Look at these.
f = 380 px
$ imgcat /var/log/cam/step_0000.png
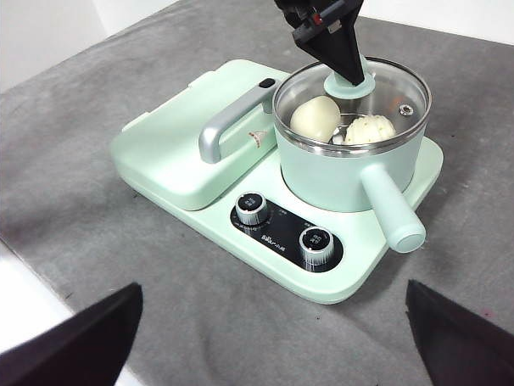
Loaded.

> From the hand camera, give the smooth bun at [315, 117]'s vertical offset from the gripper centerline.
up: 0.8 centimeters
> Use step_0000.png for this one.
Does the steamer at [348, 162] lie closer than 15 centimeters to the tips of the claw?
no
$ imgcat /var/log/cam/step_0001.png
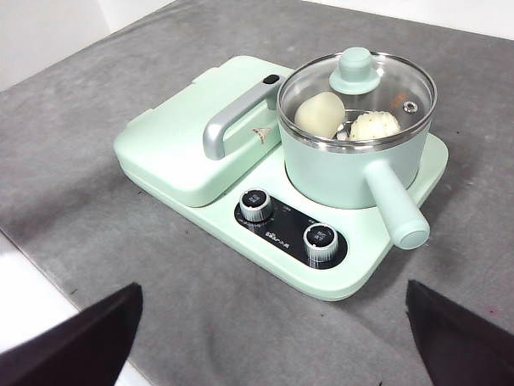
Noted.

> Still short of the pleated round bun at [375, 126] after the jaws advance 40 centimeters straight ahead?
no
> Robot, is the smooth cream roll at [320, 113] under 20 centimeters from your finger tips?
no
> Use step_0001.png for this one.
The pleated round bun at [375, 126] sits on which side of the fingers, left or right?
right
